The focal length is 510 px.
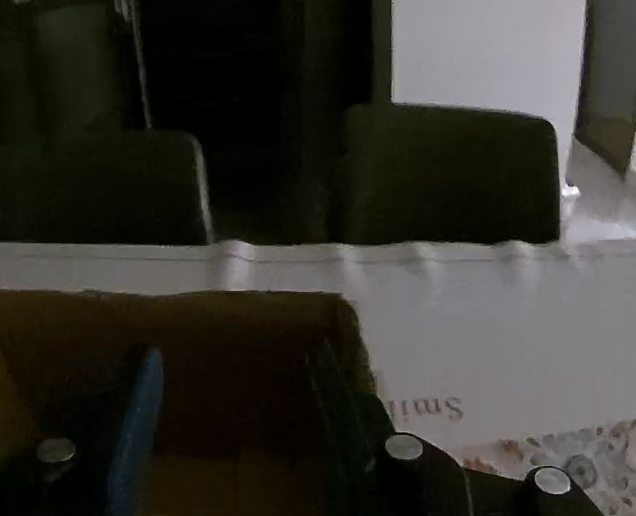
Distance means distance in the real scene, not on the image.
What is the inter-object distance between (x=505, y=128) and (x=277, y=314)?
1.984 ft

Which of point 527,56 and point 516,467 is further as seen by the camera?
point 527,56

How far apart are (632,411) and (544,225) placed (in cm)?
41.7

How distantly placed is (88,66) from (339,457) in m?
1.556

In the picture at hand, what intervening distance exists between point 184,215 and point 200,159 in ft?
0.253

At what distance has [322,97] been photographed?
1.515m

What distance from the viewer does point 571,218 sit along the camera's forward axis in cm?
220.7

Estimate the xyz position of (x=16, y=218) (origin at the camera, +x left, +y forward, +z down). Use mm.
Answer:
(435, 640, -53)

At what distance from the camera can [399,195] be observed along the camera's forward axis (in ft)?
2.496

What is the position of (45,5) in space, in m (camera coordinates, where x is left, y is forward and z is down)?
(0.795, 1.216, -0.764)

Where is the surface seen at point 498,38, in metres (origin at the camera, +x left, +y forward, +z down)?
(-0.521, 1.245, -0.586)

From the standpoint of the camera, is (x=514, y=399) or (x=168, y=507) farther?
(x=514, y=399)

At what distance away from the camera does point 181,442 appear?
336 mm

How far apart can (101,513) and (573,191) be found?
6.687ft

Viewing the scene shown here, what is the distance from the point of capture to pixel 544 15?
1208mm

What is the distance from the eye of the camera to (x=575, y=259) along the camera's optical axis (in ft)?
1.899

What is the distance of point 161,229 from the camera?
2.104ft

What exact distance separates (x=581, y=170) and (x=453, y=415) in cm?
280.6

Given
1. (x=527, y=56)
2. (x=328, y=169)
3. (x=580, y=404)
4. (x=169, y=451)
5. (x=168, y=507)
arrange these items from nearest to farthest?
(x=168, y=507) < (x=169, y=451) < (x=580, y=404) < (x=527, y=56) < (x=328, y=169)

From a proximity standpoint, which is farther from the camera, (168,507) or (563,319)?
(563,319)

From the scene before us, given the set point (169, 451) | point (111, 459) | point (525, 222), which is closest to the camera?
point (111, 459)

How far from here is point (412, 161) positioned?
75.4 cm

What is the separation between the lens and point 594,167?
2733mm
